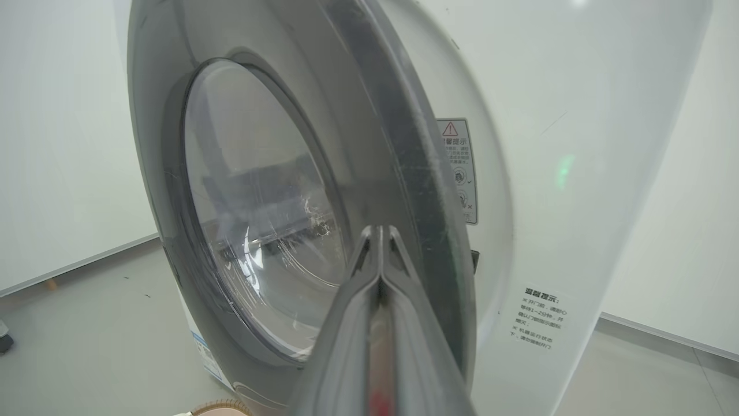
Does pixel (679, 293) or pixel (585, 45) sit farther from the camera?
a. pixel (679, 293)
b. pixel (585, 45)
a
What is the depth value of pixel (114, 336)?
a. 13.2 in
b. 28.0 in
b
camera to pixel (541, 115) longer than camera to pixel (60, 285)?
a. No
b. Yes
a
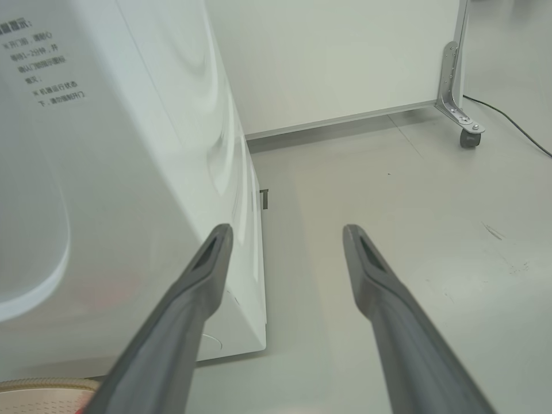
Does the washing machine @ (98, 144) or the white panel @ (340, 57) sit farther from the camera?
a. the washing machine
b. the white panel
b
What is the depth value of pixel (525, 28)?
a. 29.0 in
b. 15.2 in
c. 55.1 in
c
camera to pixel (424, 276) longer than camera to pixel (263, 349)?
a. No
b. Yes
b
